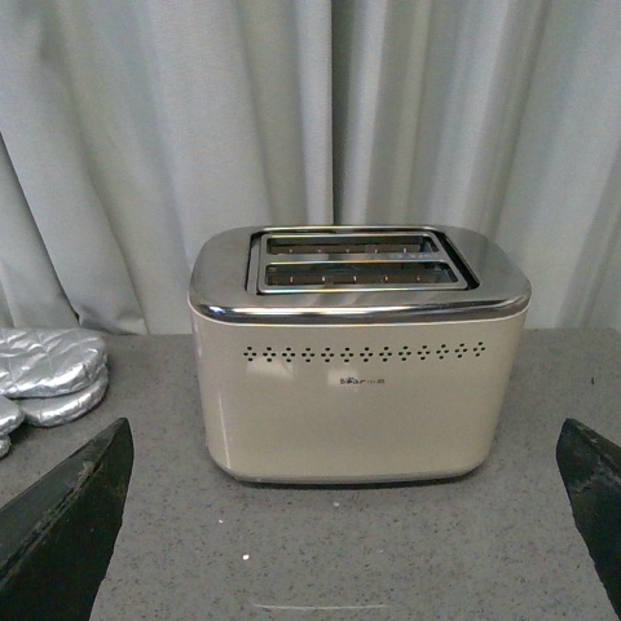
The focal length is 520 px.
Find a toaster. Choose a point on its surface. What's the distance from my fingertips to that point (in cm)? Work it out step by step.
Where the fingertips would meet: pixel (333, 432), depth ≈ 10.0 cm
Toaster: pixel (357, 346), depth ≈ 34.9 cm
Forward = object depth − fingertip depth = 34.9 − 10.0 = 24.9 cm
Right of the fingertips ≈ 3.6 cm
Down from the fingertips ≈ -0.3 cm
Total distance = √(forward² + right² + down²) = √(24.9² + 3.6² + (-0.3)²) = 25.2 cm
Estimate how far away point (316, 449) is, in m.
0.403
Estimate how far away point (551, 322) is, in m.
0.654
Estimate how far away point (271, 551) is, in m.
0.386
